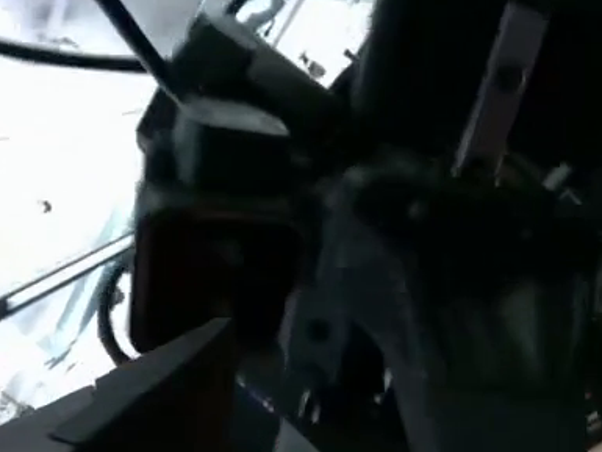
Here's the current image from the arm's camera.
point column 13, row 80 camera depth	306.3 centimetres
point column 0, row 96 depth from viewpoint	305.3 centimetres
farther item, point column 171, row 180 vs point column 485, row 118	point column 171, row 180
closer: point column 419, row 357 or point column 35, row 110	point column 419, row 357
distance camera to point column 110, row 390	7.5 centimetres
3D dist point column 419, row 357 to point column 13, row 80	348.5 centimetres
